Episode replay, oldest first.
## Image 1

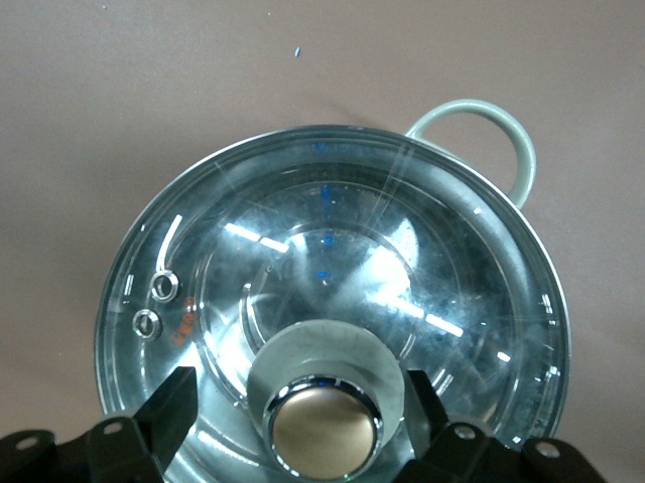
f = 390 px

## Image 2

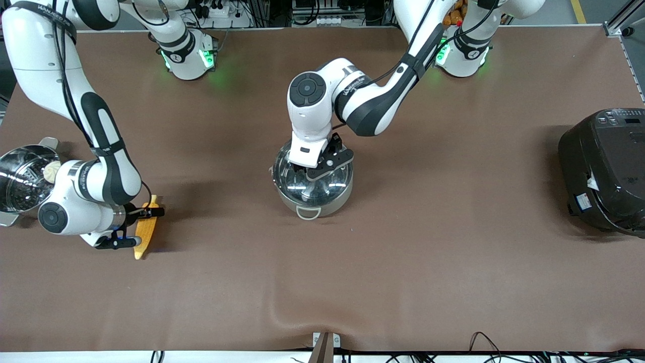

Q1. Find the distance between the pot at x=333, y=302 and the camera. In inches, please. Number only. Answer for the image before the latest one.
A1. 8.5

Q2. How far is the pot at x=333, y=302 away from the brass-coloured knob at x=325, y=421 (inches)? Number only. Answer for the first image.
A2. 3.3

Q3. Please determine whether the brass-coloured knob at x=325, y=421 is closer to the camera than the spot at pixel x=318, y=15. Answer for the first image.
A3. yes

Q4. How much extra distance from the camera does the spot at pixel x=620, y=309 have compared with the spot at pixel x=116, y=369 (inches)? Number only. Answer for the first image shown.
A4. 4.9

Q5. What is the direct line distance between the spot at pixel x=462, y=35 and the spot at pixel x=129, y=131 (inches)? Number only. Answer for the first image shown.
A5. 10.8

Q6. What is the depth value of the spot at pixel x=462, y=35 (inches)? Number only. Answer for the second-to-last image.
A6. 11.8

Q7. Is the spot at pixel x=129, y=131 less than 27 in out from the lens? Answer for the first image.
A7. yes

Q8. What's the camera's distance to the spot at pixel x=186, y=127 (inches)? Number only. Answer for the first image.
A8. 12.3

